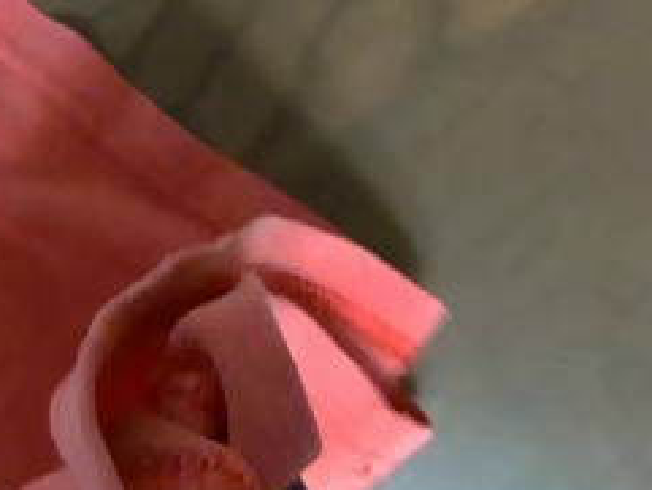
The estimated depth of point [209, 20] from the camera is 0.237 metres.
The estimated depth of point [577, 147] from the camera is 0.245 metres.
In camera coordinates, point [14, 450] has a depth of 0.239 metres.
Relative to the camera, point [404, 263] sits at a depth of 0.244 metres.
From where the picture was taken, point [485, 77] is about 0.242 metres away.
